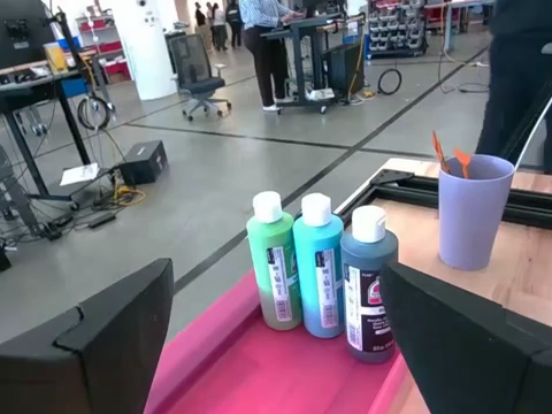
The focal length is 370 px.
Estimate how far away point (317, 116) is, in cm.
402.5
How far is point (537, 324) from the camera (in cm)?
6.8
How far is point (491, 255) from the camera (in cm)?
48.5
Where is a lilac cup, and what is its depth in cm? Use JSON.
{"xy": [472, 211], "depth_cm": 42.7}
